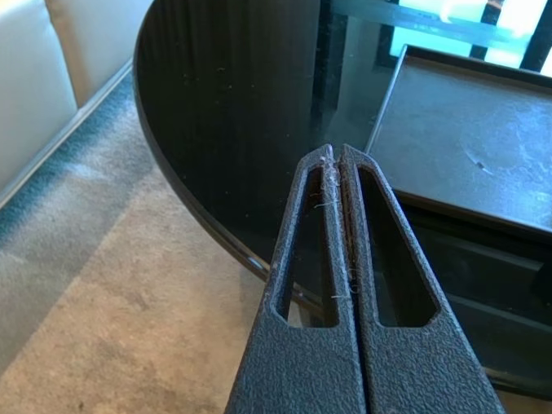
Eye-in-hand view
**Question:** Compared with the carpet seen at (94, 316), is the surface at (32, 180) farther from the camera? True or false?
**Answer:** True

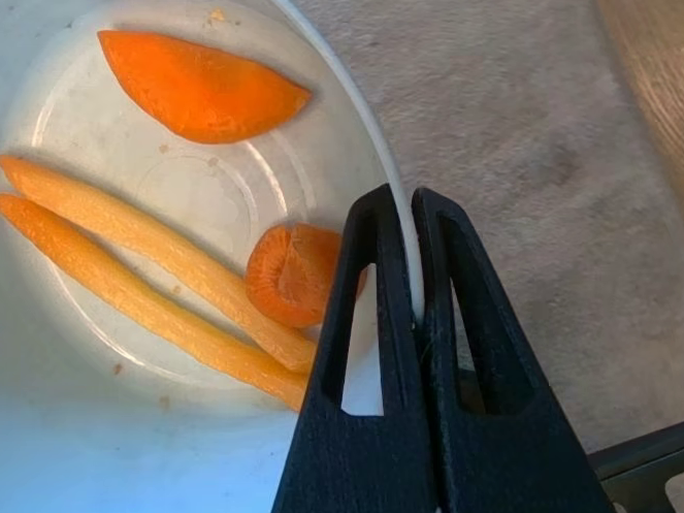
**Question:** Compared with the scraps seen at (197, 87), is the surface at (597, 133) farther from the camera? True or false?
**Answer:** True

